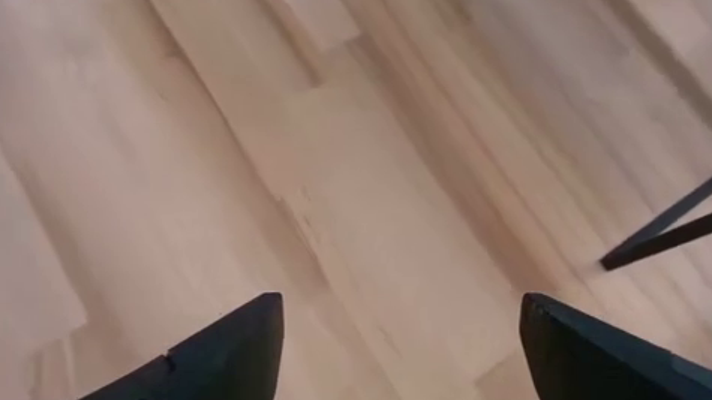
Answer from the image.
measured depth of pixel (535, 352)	9.7 centimeters
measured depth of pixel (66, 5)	37.3 centimeters
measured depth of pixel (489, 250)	35.3 centimeters
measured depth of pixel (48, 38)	36.1 centimeters
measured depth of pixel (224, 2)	39.6 centimeters
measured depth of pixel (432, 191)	36.3 centimeters
